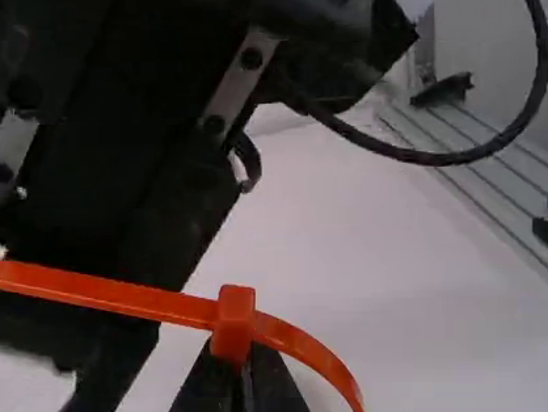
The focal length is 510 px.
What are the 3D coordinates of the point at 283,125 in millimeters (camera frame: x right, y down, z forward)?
(17, -150, 946)

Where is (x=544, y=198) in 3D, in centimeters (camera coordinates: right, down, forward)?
(31.3, -0.9, 61.5)

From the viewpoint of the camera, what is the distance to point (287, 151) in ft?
2.89

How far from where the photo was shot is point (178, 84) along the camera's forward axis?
12.4cm

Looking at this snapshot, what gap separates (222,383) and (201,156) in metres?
0.07

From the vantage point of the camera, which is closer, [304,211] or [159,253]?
[159,253]

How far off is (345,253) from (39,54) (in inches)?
21.77

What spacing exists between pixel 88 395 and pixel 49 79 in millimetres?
72

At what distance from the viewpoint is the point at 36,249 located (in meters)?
0.14

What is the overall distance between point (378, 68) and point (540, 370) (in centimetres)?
36.4

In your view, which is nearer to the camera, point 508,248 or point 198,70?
point 198,70

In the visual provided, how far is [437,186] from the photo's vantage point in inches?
28.29

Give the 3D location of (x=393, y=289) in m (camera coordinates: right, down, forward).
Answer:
(0.129, 0.090, 0.574)

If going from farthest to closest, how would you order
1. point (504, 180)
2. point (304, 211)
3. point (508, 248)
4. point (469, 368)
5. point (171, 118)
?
point (304, 211), point (504, 180), point (508, 248), point (469, 368), point (171, 118)

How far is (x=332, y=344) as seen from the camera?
526mm

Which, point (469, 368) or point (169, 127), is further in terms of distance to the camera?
point (469, 368)

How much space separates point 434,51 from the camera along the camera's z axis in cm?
91.1

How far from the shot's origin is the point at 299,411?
0.07 meters

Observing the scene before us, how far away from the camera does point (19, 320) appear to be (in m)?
0.12

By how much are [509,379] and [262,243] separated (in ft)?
1.06

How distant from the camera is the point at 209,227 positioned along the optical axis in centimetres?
14.0

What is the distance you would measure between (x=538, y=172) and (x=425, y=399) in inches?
13.70

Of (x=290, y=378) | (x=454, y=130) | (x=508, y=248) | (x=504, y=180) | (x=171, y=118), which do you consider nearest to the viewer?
(x=290, y=378)
